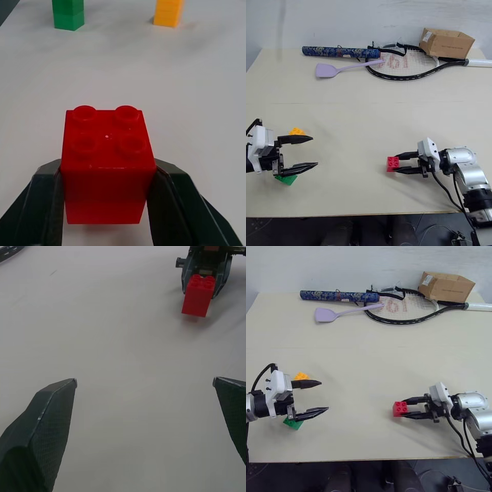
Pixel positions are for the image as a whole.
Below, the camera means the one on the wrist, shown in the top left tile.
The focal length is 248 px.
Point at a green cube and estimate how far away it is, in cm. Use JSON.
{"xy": [68, 11], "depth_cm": 29.2}
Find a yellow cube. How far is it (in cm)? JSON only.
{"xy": [168, 12], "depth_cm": 29.9}
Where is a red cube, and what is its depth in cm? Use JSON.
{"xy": [108, 164], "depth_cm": 8.0}
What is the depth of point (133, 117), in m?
0.09
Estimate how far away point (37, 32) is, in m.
0.29
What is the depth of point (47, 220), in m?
0.06
